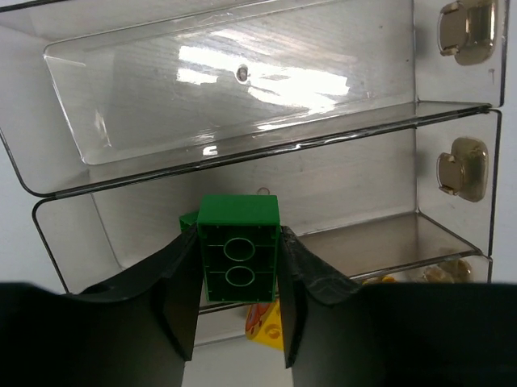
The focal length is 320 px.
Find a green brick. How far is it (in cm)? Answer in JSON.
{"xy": [237, 225], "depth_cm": 12.0}
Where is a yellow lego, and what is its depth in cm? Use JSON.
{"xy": [262, 320], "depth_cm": 20.6}
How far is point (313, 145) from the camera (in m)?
0.150
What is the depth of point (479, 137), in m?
0.161
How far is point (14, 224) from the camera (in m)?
0.213
